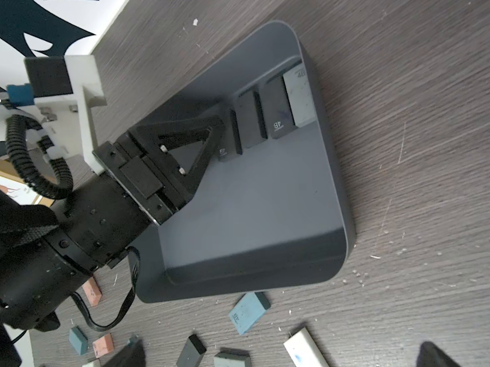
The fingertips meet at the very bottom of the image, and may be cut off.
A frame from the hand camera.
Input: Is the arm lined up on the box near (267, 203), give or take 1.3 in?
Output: no
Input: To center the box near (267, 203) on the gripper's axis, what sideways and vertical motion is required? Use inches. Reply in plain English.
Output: Aligning the claw with the box near (267, 203) in the gripper's own frame takes 0.8 in left and 1.6 in down.
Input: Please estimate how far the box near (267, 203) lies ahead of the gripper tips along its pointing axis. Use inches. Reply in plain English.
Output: The approach-axis offset between the TCP and the box near (267, 203) is 6.9 in.
